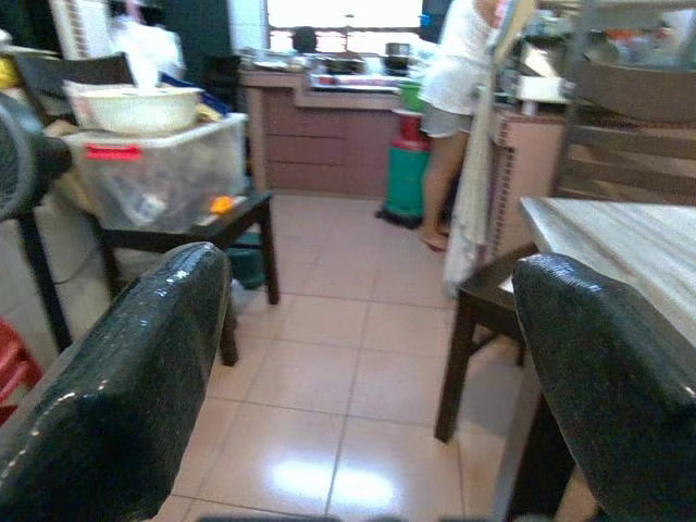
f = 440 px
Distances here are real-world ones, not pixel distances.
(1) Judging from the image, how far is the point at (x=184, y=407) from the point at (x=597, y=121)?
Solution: ~117.0 centimetres
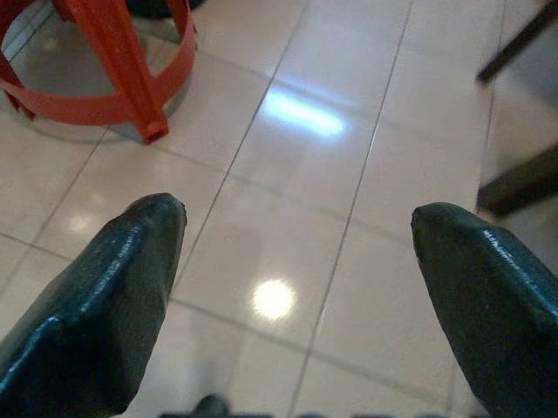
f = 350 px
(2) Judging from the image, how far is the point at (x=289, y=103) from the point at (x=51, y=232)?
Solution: ~59.9 centimetres
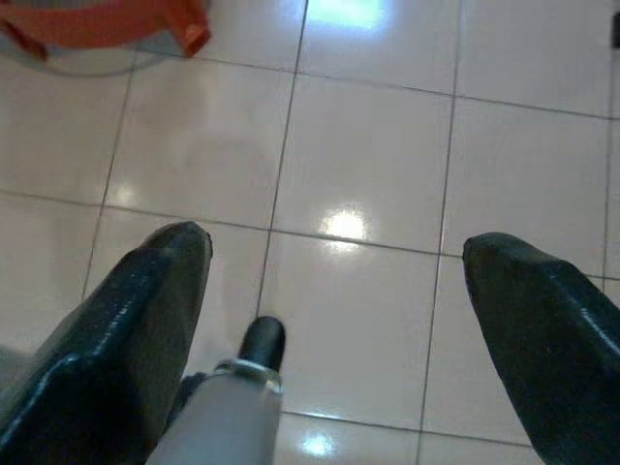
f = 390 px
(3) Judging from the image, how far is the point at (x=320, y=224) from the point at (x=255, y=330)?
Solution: ~20.4 centimetres
